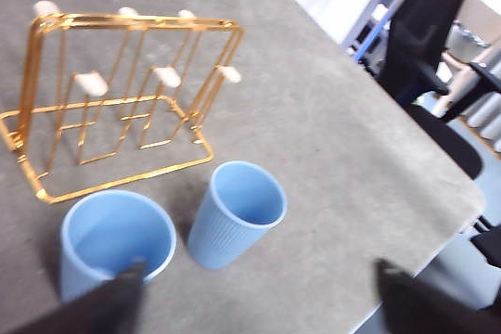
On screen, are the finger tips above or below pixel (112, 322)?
Above.
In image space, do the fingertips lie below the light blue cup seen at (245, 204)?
Yes.
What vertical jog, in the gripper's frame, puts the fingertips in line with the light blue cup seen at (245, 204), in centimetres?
10.8 cm down.
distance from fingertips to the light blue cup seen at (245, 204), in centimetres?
33.5 cm.
